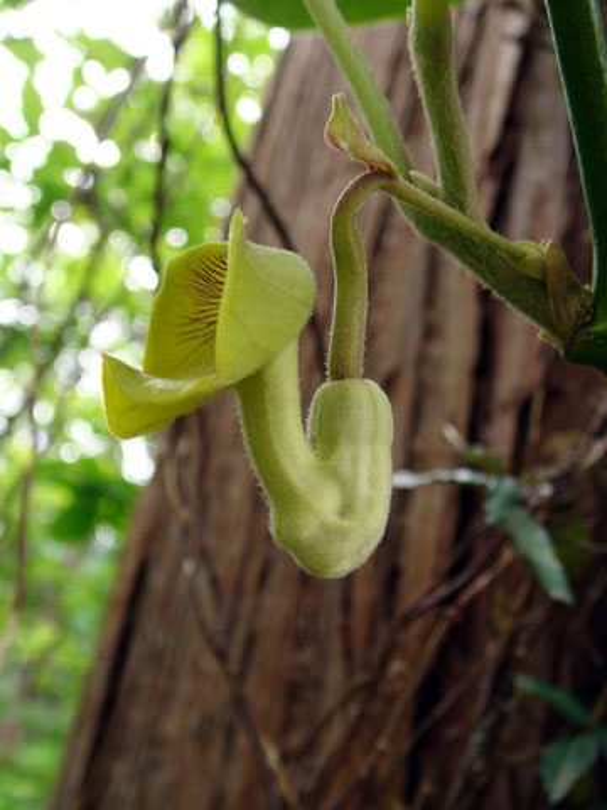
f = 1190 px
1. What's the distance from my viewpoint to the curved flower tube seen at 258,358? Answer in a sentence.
Its depth is about 12.5 cm.
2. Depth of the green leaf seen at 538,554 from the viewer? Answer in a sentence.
It's 21.4 cm away.
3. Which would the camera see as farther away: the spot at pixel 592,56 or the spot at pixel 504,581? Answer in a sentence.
It would be the spot at pixel 504,581.
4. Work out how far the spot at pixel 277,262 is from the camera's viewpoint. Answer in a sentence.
The spot at pixel 277,262 sits about 12.5 cm away.
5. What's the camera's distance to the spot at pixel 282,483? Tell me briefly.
Somewhere near 12.9 cm.
